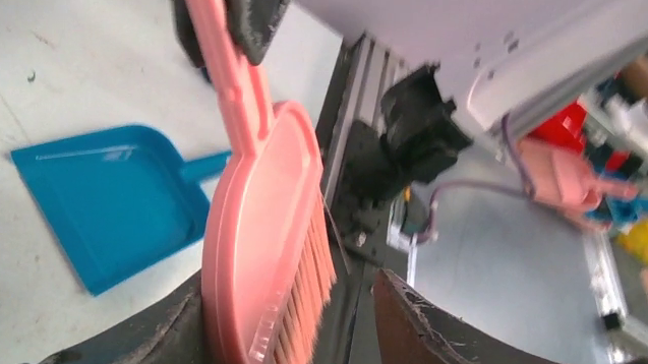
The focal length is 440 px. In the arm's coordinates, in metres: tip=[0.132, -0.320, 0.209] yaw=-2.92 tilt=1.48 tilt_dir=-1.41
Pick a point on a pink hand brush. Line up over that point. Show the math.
Pink hand brush: at (270, 278)
Where the gripper would land: (300, 279)
Offset right in the picture ≈ -0.016 m
Offset up in the picture ≈ -0.007 m
Picture right, in the arm's axes = (cos(yaw), sin(yaw)) = (cos(-2.92), sin(-2.92)) = (-0.976, -0.220)
Picture up, in the arm's axes = (-sin(yaw), cos(yaw)) = (0.220, -0.976)
Move = offset right * picture right + offset up * picture up = -0.016 * (-0.976, -0.220) + (-0.007) * (0.220, -0.976) = (0.014, 0.010) m
Target = tip + move = (0.132, -0.320) + (0.014, 0.010) = (0.146, -0.310) m
Distance to move = sqrt(0.014^2 + 0.010^2) = 0.017 m
Already lined up (within 0.02 m)? 0.017 < 0.02, so yes
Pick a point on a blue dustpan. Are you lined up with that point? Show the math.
Blue dustpan: at (111, 179)
Where the gripper would land: (300, 279)
Offset right in the picture ≈ -0.063 m
Offset up in the picture ≈ 0.160 m
Picture right, in the arm's axes = (cos(yaw), sin(yaw)) = (cos(-2.92), sin(-2.92)) = (-0.976, -0.220)
Picture up, in the arm's axes = (-sin(yaw), cos(yaw)) = (0.220, -0.976)
Move = offset right * picture right + offset up * picture up = -0.063 * (-0.976, -0.220) + 0.160 * (0.220, -0.976) = (0.097, -0.142) m
Target = tip + move = (0.132, -0.320) + (0.097, -0.142) = (0.229, -0.462) m
Distance to move = sqrt(0.097^2 + (-0.142)^2) = 0.172 m
Lined up (within 0.02 m)? 0.172 >= 0.02, so no
